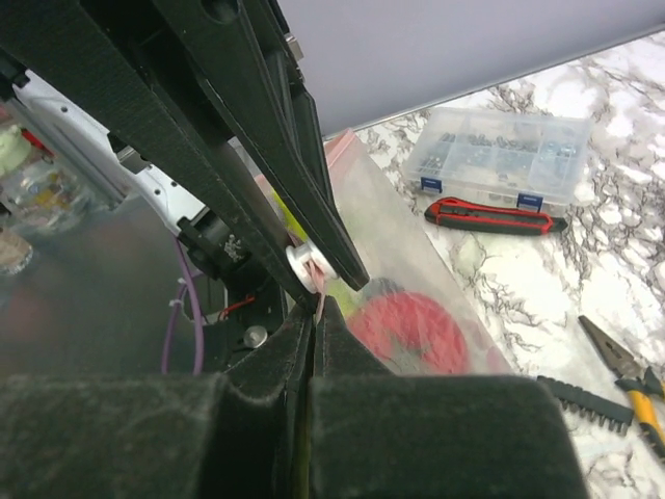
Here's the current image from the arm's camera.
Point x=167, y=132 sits 99 mm from the camera.
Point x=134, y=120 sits 97 mm from the camera.
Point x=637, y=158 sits 501 mm from the camera.
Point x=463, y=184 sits 503 mm from the camera.
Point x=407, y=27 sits 610 mm from the camera.
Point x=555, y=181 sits 459 mm from the camera.
